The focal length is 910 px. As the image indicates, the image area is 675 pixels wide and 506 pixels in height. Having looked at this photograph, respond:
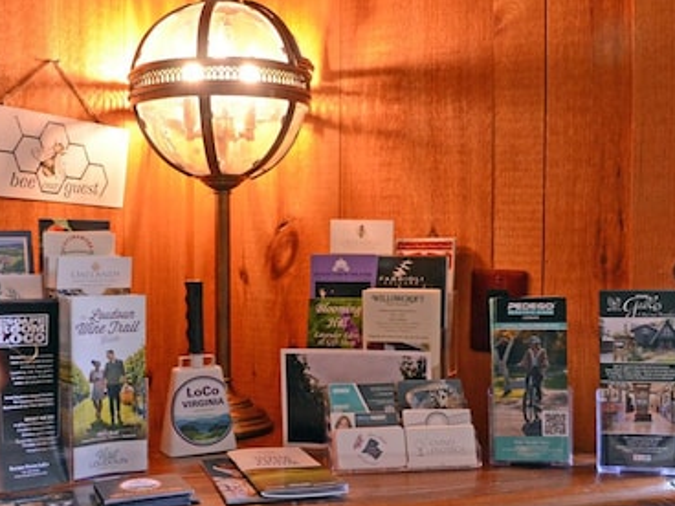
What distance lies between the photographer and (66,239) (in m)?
1.51

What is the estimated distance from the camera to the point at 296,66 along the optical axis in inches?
66.9

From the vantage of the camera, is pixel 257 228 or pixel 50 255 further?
pixel 257 228

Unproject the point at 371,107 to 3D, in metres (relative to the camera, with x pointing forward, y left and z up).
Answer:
(1.83, -0.07, 0.29)

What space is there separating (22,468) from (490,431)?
75 cm

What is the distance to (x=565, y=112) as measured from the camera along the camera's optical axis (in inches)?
65.4

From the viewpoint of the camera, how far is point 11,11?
156cm

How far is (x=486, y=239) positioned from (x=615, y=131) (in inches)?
11.9

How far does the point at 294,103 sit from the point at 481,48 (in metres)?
0.37

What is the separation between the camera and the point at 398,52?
1802mm

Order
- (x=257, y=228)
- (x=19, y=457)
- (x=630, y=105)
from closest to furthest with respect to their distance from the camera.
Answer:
(x=19, y=457) < (x=630, y=105) < (x=257, y=228)

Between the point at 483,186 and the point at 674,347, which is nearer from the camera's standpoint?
the point at 674,347

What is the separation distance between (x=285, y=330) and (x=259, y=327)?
0.20ft

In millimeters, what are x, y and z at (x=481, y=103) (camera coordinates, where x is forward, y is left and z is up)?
(1724, -272, 282)

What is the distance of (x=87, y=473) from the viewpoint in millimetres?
1408

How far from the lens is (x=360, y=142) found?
1.84 m

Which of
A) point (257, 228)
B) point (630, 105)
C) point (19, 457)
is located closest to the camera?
point (19, 457)

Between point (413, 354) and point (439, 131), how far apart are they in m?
0.45

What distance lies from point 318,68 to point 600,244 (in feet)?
2.21

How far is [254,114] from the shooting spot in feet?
5.47

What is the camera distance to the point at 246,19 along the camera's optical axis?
1690 mm

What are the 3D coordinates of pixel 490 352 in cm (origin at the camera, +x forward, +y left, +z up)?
(165, -28, -18)
